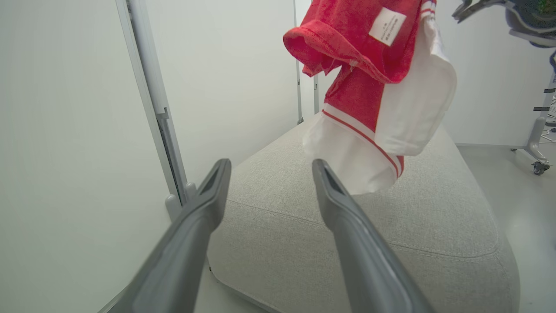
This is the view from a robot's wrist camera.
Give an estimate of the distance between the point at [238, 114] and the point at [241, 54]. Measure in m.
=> About 0.257 m.
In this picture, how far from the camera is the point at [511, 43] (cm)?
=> It's 102.7 cm away.
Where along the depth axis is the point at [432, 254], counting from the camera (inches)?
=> 10.8 in from the camera.
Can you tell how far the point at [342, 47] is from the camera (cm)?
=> Estimated at 19.4 cm.
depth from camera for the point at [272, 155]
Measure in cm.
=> Approximately 57.0 cm.
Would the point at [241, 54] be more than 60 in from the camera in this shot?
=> No
